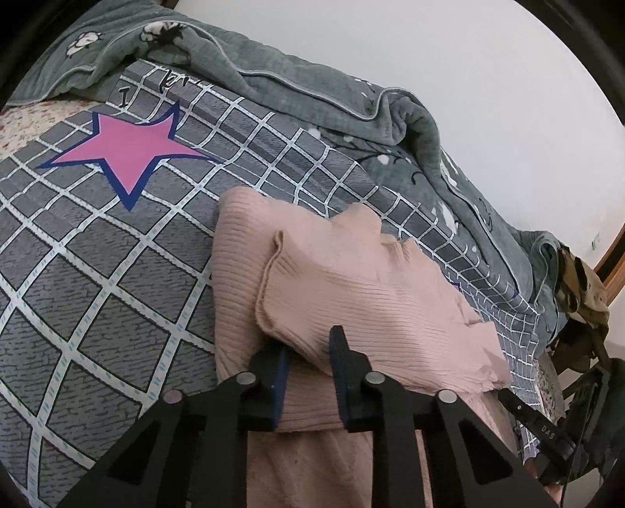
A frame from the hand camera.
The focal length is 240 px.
(1) Give a pixel on a pink knit garment, and its distance along the optical axis in millimetres.
Solution: (351, 289), 158 millimetres
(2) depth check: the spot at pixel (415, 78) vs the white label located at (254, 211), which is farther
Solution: no white label visible
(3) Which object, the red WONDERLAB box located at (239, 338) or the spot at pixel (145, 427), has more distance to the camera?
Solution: no red WONDERLAB box in this image
